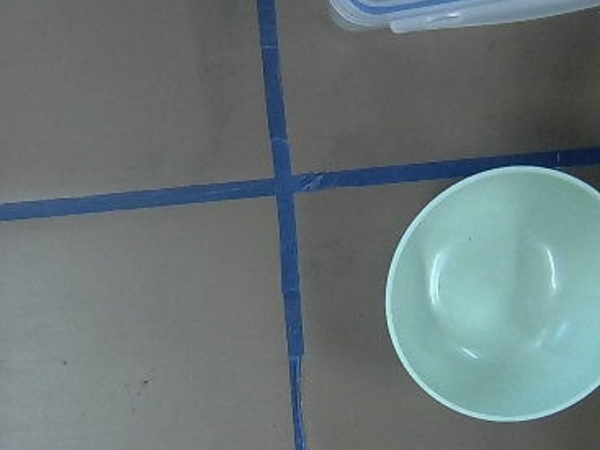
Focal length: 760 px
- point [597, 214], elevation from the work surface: 1.9 inches
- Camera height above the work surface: 17.7 inches
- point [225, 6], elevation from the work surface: 0.0 inches
